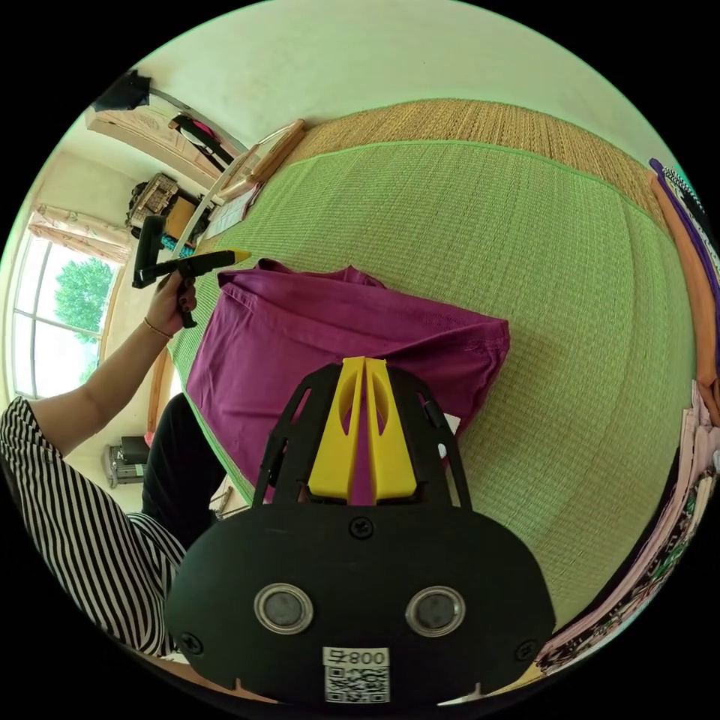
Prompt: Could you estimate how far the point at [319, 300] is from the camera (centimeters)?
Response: 27.8

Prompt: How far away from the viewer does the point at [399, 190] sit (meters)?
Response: 0.270

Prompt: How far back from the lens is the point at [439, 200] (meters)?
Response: 0.238

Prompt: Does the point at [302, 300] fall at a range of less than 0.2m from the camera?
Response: Nope.

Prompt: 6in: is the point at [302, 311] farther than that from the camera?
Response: Yep.

